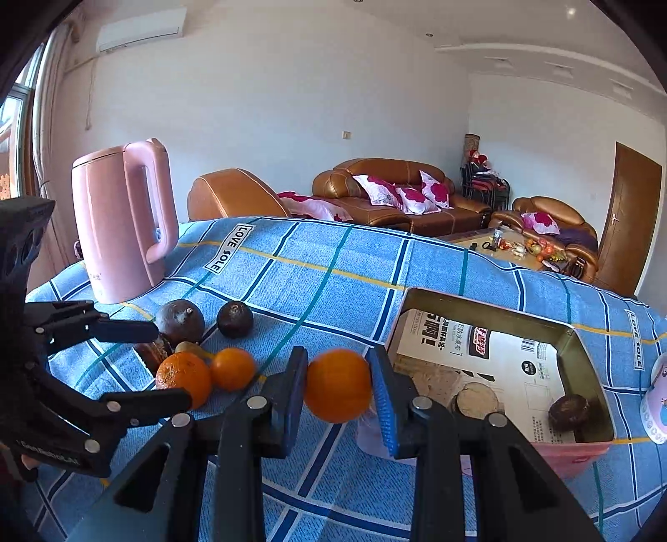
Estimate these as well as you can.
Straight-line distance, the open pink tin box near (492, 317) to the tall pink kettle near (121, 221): 456 mm.
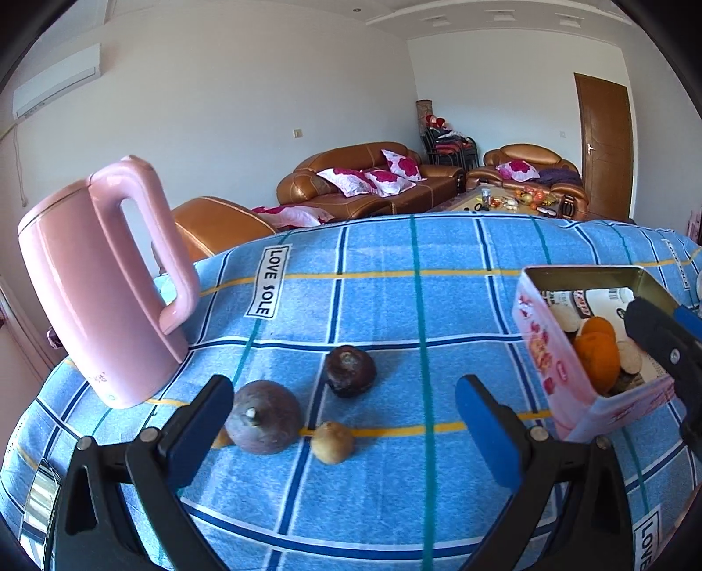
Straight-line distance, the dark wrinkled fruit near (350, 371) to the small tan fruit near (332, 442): 55 mm.
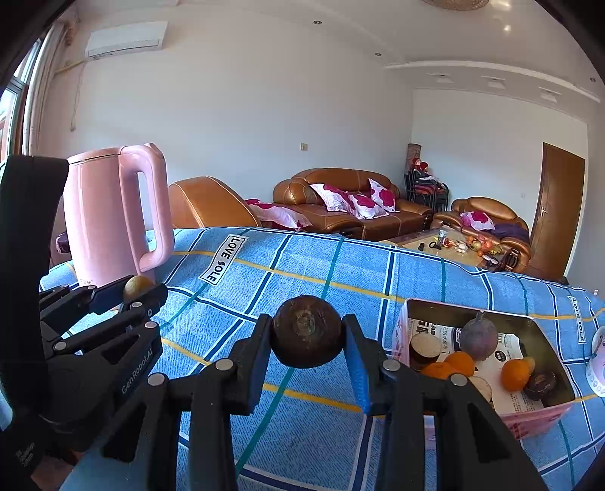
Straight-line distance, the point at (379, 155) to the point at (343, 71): 1474 mm.
